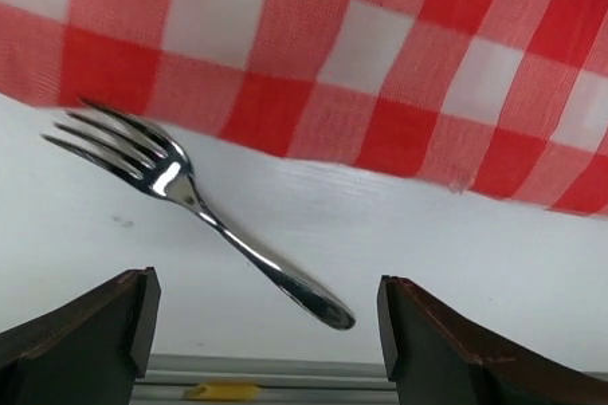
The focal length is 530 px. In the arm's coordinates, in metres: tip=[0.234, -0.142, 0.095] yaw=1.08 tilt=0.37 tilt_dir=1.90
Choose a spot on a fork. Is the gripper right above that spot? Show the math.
Fork: at (144, 154)
Where the gripper would land: (219, 149)
Offset right in the image ~ -0.030 m
Offset up in the image ~ 0.002 m
Image right, in the arm's axes = (cos(yaw), sin(yaw)) = (cos(1.08), sin(1.08)) = (0.471, 0.882)
Image up, in the arm's axes = (-sin(yaw), cos(yaw)) = (-0.882, 0.471)
Move = offset right * image right + offset up * image up = -0.030 * (0.471, 0.882) + 0.002 * (-0.882, 0.471) = (-0.016, -0.026) m
Target = tip + move = (0.234, -0.142) + (-0.016, -0.026) = (0.218, -0.168) m
Distance to move = sqrt((-0.016)**2 + (-0.026)**2) = 0.031 m
Lined up (within 0.02 m)? 0.031 >= 0.02, so no
